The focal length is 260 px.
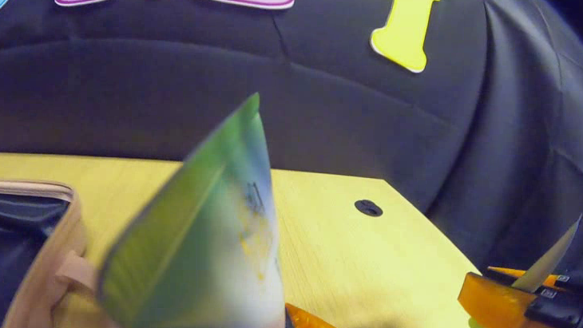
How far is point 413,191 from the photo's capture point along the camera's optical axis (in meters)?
0.650

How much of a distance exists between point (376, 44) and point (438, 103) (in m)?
0.226

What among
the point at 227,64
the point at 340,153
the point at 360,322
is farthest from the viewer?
the point at 340,153

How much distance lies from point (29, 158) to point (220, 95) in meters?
0.413

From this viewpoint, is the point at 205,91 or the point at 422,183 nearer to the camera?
the point at 205,91

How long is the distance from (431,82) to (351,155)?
260mm

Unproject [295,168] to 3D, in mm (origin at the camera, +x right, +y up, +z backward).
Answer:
(9, -11, -512)

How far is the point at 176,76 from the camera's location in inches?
12.98

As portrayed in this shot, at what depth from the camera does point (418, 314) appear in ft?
0.801

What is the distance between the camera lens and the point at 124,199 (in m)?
0.309

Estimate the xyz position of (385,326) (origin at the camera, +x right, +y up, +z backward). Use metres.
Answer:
(0.119, -0.201, -0.223)

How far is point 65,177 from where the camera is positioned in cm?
29.7

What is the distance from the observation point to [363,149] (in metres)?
0.518

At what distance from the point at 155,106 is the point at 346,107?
0.319 m

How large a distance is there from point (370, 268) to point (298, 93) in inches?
12.69

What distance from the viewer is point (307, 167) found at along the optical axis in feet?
1.690

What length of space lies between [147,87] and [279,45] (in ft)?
0.699

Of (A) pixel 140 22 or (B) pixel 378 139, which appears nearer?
(A) pixel 140 22

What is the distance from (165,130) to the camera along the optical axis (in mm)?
376

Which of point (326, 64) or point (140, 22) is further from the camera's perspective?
point (326, 64)

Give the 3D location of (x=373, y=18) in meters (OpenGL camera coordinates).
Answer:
(0.151, 0.281, -0.354)

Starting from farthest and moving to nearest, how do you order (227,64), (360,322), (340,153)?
(340,153)
(227,64)
(360,322)

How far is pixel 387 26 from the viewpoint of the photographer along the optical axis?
36.9cm
